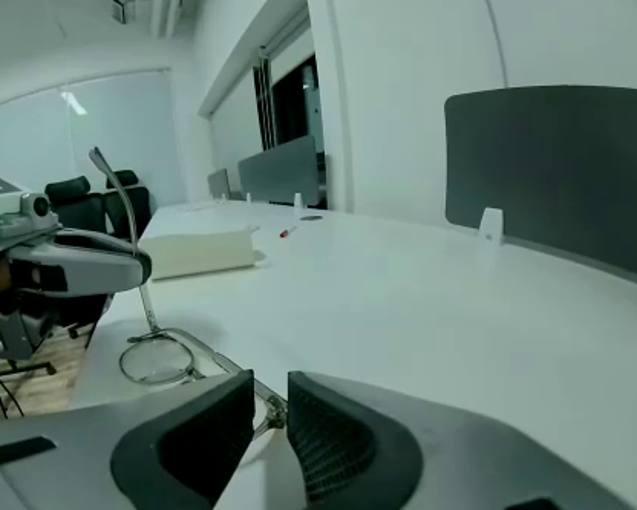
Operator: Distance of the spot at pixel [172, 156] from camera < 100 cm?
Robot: Nope.
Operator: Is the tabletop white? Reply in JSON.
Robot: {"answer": "yes"}
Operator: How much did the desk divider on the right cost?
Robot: I can't tell its price from the photo.
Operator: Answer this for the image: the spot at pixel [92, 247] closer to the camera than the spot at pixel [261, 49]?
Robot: Yep.
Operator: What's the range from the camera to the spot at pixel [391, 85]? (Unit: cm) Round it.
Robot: 57 cm, roughly.
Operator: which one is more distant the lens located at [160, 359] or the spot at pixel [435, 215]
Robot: Probably the spot at pixel [435, 215].
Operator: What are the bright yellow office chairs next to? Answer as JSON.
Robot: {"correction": "The office chairs are black, not bright yellow.", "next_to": "a long table"}
